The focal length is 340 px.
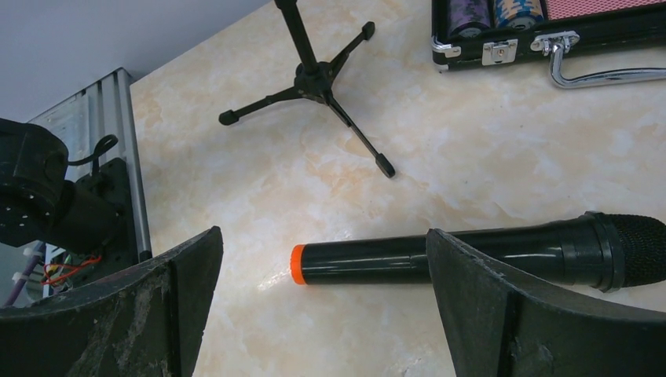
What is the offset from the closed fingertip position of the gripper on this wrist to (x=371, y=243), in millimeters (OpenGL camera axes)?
(32, -19, -105)

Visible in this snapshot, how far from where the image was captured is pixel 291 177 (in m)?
0.34

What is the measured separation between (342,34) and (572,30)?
0.810 feet

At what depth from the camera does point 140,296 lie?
0.08 m

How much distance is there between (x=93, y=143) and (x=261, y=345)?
0.39 m

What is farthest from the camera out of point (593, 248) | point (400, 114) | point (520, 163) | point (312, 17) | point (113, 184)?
point (312, 17)

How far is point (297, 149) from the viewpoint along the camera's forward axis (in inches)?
14.15

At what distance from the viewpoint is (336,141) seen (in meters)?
0.35

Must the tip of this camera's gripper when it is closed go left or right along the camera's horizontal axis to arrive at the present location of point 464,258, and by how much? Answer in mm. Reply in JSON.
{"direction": "right", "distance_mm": 47}

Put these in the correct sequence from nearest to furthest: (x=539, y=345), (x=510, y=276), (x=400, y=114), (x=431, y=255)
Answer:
(x=539, y=345) < (x=510, y=276) < (x=431, y=255) < (x=400, y=114)

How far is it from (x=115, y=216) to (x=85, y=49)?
0.32 m

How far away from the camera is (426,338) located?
0.24 meters

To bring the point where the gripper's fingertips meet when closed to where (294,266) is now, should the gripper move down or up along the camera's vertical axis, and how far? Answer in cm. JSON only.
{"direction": "down", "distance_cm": 3.8}

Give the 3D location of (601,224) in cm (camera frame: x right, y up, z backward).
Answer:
(16.1, -2.0, -20.1)

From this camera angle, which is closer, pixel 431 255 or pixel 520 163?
pixel 431 255

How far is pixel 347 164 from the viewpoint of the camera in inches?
13.04

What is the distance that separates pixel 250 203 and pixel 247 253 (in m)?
0.05

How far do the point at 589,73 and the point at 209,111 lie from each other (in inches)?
16.15

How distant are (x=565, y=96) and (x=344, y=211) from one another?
0.22 m

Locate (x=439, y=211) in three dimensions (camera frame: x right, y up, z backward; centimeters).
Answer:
(8.8, -1.7, -28.1)

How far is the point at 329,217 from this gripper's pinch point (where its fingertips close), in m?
0.16

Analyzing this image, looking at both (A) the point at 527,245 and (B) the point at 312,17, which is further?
(B) the point at 312,17

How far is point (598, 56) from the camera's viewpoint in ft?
1.00

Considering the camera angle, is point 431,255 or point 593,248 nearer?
point 431,255

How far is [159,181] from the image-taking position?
39.9 cm

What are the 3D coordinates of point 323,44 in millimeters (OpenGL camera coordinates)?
(-12, 186, -430)

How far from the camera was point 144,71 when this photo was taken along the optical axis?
56.5cm
